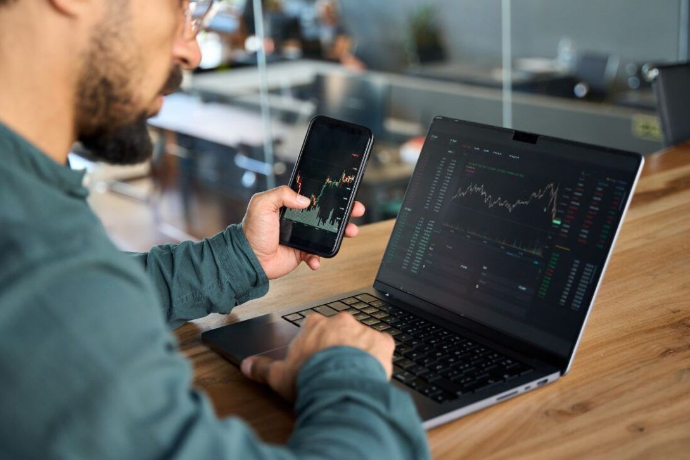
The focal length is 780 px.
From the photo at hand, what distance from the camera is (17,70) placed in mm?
674

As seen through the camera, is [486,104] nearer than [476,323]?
No

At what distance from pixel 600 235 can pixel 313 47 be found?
240cm

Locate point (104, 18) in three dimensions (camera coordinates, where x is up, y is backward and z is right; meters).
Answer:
(0.19, -0.70, -0.21)

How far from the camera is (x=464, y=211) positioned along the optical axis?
1.09 m

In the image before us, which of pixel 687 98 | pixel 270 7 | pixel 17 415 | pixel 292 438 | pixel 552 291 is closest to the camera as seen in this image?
pixel 17 415

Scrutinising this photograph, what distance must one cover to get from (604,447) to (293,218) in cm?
58

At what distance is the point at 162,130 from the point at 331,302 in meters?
2.66

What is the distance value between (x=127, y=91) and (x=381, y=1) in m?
2.70

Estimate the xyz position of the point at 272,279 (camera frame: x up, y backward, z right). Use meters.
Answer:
(-0.07, -1.20, -0.11)

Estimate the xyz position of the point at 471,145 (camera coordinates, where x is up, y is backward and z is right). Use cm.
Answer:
(12, -111, 18)

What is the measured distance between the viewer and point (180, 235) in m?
4.05

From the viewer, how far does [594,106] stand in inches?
146

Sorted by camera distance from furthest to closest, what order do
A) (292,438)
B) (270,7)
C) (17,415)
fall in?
(270,7)
(292,438)
(17,415)

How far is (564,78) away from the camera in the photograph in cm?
410

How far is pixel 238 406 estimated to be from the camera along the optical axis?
0.88m

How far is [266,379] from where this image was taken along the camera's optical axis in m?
0.88

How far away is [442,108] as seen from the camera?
3.65 meters

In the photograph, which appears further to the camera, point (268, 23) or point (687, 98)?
point (268, 23)

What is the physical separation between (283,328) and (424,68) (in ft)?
8.83

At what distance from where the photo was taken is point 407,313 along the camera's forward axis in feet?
3.51

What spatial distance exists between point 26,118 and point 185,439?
32 cm

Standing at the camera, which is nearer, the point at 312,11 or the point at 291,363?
the point at 291,363
